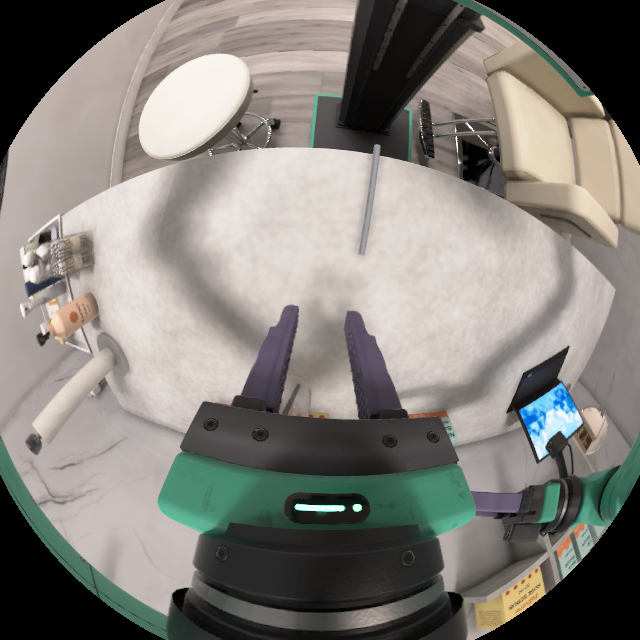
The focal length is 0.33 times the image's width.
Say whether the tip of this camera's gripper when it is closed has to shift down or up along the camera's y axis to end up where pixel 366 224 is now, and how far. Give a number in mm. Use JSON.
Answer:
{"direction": "up", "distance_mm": 117}

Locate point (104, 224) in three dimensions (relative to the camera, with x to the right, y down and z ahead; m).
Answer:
(-0.414, -0.184, 0.231)

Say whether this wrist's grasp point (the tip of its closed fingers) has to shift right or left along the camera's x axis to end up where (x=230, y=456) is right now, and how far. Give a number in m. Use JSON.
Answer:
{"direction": "left", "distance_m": 0.024}

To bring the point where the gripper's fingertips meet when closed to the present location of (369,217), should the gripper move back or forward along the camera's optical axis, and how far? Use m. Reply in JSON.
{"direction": "forward", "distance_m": 0.072}

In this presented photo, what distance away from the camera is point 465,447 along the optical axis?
49.3 centimetres

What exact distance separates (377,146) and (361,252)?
0.472 ft

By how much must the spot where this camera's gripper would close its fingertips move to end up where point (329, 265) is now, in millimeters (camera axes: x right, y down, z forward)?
(11, -70, 109)

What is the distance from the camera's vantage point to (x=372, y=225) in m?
0.251

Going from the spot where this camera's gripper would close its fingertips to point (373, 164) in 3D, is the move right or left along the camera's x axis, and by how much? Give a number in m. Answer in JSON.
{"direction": "right", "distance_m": 0.064}

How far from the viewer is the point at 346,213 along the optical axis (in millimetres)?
246

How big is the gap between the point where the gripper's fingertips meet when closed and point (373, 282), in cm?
14.7

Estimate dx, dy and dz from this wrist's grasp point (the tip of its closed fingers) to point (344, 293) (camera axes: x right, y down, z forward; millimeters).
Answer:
(32, -35, 126)

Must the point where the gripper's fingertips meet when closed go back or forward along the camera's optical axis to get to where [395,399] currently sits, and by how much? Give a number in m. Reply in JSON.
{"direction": "back", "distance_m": 0.086}

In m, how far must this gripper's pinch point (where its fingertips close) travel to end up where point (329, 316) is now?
0.143

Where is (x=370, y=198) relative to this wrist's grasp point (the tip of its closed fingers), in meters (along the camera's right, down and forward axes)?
(0.060, -0.147, 0.061)

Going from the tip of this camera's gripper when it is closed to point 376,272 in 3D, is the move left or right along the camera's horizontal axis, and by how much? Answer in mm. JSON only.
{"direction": "right", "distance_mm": 75}

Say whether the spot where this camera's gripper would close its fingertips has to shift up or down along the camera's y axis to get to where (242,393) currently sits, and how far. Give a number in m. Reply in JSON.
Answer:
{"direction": "down", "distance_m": 0.031}

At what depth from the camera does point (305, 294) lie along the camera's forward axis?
296 mm
